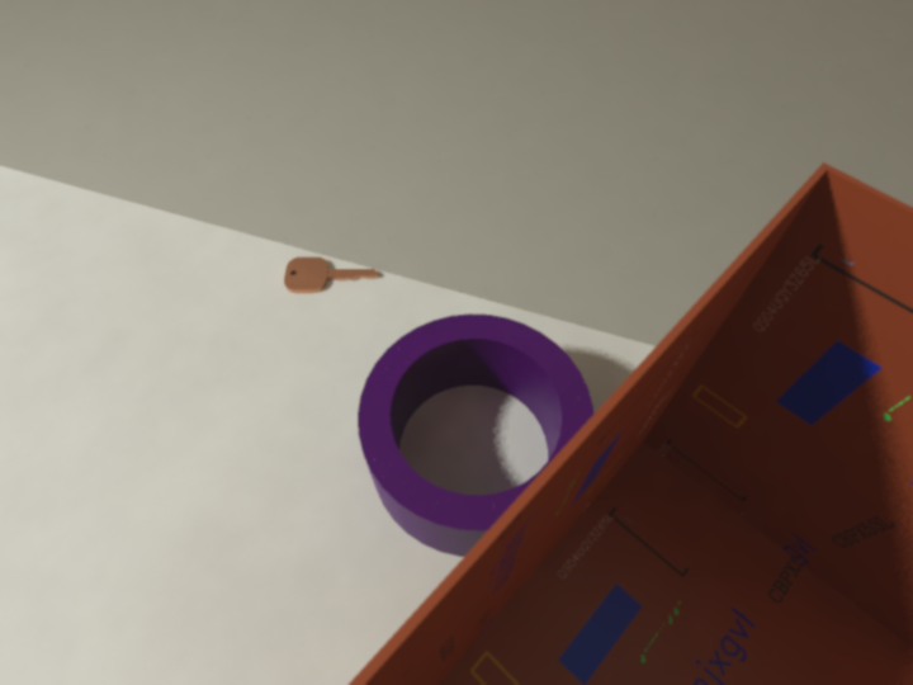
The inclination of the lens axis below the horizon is 58°.
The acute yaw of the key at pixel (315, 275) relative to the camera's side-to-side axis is 0°.
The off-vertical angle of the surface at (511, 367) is 0°.
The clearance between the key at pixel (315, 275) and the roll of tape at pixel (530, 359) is 7cm.
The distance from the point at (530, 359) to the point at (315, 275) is 15cm.
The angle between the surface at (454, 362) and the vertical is 0°.
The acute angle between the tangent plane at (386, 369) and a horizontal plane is 0°.
